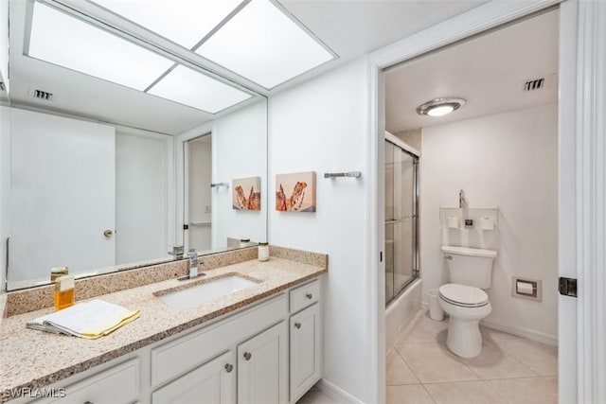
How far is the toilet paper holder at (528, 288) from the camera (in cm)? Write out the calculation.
Edges: (512, 286), (541, 291)
Real size: about 29.9 cm
Size in pixels = sqrt((541 - 512)^2 + (291 - 286)^2) = 29 px
Focal length: about 240 px
Depth = focal length * real size / size in pixels = 240 * 29.9 / 29 = 247.4 cm
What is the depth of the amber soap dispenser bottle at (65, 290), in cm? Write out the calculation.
Edges: (64, 275), (64, 308)
Real size: about 14.2 cm
Size in pixels = 308 - 275 = 33 px
Depth = focal length * real size / size in pixels = 240 * 14.2 / 33 = 103.3 cm
